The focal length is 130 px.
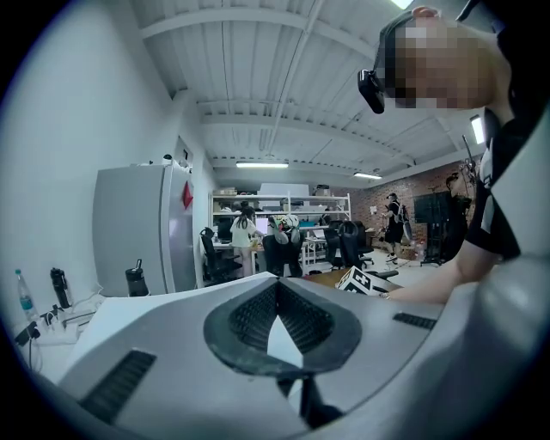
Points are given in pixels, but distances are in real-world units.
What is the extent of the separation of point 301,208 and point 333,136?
2303 millimetres

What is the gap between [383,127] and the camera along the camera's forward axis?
1.789 metres

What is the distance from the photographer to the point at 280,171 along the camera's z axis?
373.4 cm

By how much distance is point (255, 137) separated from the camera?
96.81 inches

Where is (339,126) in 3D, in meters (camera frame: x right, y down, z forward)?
(1.193, -1.670, 2.034)

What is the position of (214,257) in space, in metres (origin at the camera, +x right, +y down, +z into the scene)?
(-0.966, 0.668, 1.885)

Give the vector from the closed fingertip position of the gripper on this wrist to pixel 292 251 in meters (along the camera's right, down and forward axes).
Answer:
(0.191, 0.375, 1.384)

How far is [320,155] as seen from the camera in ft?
10.518

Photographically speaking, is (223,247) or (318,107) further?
(223,247)

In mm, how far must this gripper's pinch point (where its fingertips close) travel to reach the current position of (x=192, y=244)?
1102

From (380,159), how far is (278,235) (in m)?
3.872

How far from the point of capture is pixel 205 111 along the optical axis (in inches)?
62.38

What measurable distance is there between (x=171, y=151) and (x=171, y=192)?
90.8cm

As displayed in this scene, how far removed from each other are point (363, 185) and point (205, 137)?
5.063m

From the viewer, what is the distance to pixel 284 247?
1.439m

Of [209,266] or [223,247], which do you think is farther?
[223,247]

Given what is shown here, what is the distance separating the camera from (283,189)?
390.7cm

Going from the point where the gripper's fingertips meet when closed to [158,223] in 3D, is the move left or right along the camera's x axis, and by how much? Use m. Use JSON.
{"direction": "left", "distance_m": 0.590}

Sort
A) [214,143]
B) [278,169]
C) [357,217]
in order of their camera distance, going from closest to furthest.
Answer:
1. [214,143]
2. [278,169]
3. [357,217]

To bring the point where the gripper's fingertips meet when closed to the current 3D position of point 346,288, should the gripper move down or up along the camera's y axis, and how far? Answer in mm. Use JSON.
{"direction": "down", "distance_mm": 113}

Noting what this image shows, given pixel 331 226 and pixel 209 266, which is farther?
pixel 331 226

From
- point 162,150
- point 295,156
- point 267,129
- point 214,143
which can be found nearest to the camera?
point 162,150

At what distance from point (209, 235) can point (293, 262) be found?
4.386ft

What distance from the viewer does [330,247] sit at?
89.85 inches

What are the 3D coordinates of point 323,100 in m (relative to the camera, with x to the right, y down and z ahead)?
(0.706, -1.692, 1.489)

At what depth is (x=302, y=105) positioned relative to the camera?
161.3 centimetres

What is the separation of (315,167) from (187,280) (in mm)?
3957
